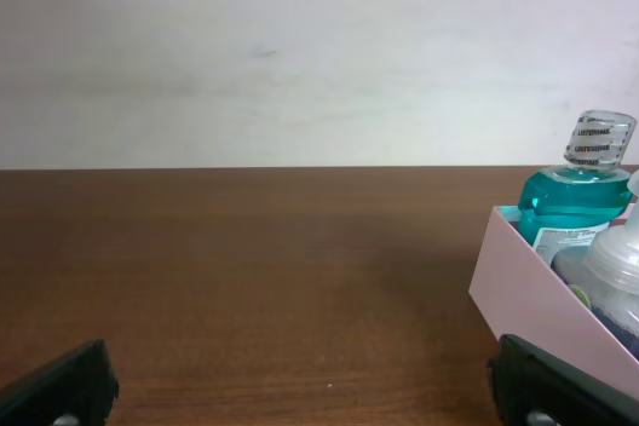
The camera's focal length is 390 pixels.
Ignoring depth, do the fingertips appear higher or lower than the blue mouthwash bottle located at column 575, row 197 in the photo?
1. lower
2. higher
1
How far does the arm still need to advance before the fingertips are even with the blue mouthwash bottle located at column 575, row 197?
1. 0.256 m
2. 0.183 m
2
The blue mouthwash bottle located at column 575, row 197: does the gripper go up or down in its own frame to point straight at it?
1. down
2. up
1
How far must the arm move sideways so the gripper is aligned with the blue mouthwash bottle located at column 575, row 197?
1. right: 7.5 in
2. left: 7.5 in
1
